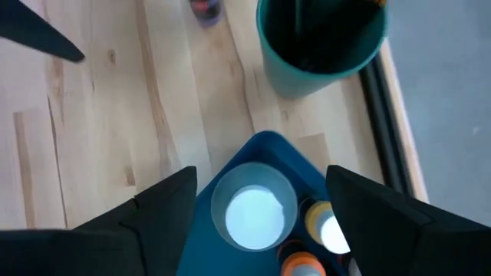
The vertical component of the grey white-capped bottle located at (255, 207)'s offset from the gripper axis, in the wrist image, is 1.5 centimetres down.
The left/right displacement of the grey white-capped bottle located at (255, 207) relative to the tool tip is 0.6 centimetres to the left.
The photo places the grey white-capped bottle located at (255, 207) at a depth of 11.6 centimetres.
